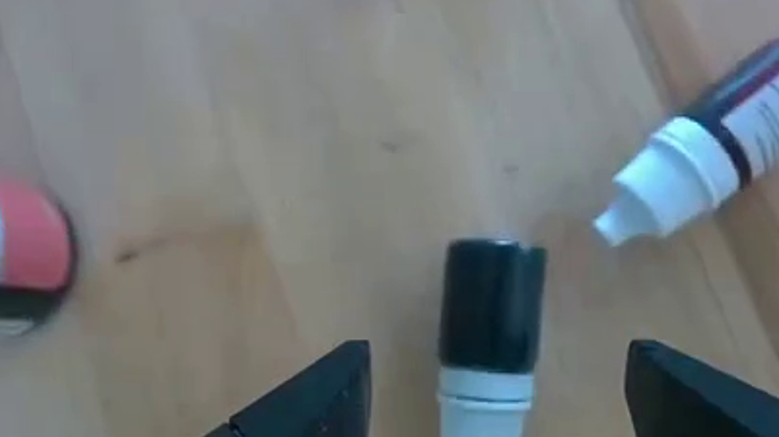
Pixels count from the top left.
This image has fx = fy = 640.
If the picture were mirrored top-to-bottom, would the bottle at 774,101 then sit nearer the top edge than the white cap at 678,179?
no
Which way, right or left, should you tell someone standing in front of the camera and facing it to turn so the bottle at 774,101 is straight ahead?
left
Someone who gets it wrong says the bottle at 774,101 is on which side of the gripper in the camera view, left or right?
left
